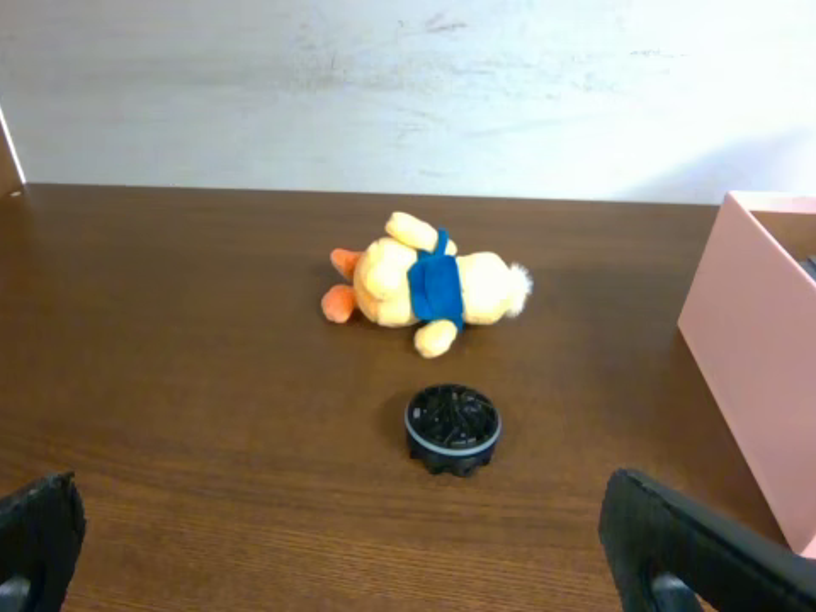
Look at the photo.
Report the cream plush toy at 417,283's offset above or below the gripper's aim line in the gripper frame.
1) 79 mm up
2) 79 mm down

2) 79 mm down

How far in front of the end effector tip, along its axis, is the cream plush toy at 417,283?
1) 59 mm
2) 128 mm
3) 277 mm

3) 277 mm

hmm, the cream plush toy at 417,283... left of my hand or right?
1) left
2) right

2) right

